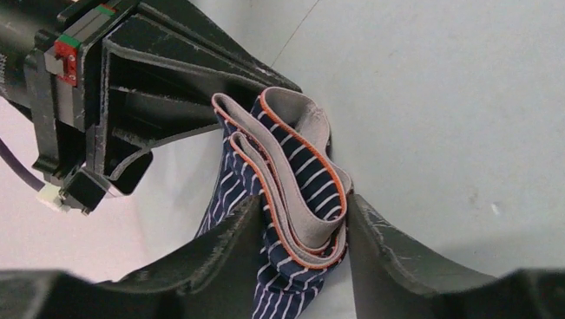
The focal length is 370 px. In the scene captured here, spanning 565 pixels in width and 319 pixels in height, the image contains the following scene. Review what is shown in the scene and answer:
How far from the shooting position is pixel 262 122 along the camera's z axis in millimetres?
151

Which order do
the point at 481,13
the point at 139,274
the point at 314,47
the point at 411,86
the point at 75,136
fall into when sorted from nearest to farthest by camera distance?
the point at 139,274, the point at 481,13, the point at 411,86, the point at 314,47, the point at 75,136

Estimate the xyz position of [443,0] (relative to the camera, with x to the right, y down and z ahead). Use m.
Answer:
(0.047, -0.047, 0.106)

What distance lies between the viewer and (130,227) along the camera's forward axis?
637 mm

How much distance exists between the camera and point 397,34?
0.402ft

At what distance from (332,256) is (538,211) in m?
0.074

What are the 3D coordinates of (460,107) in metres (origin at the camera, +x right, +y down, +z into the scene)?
(0.052, -0.015, 0.106)

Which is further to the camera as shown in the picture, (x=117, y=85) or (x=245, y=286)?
(x=117, y=85)

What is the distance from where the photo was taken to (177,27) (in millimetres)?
164

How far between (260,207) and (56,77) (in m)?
0.096

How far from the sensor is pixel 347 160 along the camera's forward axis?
0.507ft

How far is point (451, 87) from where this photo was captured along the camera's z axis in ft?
0.353

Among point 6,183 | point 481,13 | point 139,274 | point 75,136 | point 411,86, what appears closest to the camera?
point 139,274

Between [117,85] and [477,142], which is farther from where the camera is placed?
[117,85]

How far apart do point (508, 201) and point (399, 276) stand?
0.050m

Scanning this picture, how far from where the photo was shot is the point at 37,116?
171 mm

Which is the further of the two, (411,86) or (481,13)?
(411,86)

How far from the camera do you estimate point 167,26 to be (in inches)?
6.49

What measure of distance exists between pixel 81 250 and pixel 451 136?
24.43 inches

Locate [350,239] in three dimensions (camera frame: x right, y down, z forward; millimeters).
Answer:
(24, 29, 133)

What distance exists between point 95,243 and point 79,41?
54.2cm

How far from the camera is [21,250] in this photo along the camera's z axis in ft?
1.846
